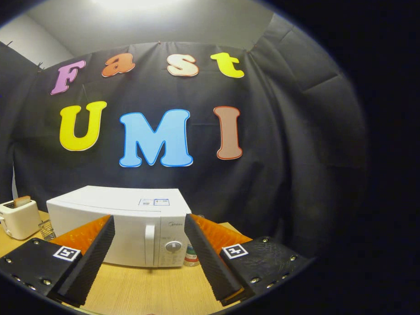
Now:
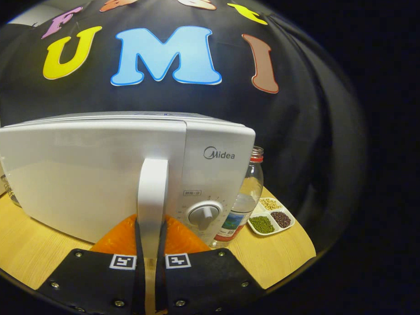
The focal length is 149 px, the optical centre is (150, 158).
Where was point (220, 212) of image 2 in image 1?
[181, 245]
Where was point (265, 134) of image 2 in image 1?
[230, 190]
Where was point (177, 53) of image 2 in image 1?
[164, 142]
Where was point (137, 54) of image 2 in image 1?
[136, 142]
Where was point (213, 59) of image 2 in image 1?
[188, 144]
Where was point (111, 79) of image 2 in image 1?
[119, 161]
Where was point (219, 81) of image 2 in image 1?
[191, 162]
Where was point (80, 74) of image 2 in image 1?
[93, 152]
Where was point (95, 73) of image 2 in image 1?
[105, 152]
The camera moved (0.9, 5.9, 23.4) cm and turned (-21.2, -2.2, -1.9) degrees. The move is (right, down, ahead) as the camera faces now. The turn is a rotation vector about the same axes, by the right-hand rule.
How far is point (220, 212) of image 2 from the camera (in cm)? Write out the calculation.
Match in image 1: (181, 245)
Lens distortion: too large to triangulate
Estimated depth ≈ 13.9 cm
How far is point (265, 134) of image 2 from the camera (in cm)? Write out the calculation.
Match in image 1: (230, 190)
Lens distortion: too large to triangulate
Estimated depth ≈ 40.2 cm
